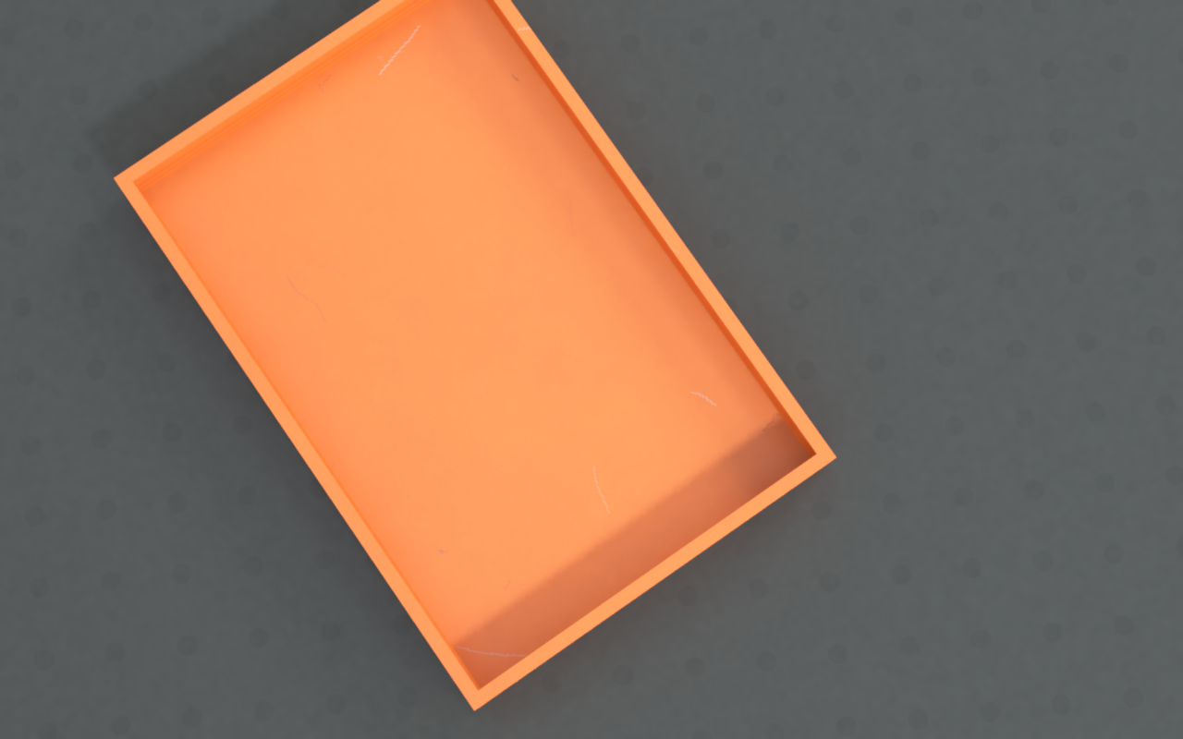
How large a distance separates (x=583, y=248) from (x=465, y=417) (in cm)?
3.4

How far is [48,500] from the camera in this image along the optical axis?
0.327 meters

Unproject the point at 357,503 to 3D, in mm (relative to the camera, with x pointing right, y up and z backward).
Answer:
(-38, -22, -324)

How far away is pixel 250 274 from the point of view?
1.078 ft

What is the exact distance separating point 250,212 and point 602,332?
6.1cm

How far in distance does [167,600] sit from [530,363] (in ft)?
0.231

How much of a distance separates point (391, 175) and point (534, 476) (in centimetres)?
5.5

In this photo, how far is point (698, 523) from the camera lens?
1.060 ft

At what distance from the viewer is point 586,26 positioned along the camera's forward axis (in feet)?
1.106

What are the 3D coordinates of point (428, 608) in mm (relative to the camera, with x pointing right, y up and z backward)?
(-26, -38, -321)

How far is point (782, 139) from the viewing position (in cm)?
33.4

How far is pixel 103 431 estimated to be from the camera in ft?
1.077

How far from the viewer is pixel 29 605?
325 millimetres

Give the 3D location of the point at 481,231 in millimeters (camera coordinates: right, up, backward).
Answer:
(-18, 23, -329)

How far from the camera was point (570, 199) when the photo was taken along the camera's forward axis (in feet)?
1.083

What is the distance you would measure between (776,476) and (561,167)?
0.062 meters

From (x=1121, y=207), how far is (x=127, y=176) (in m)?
0.164

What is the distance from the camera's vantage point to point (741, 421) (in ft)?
1.067
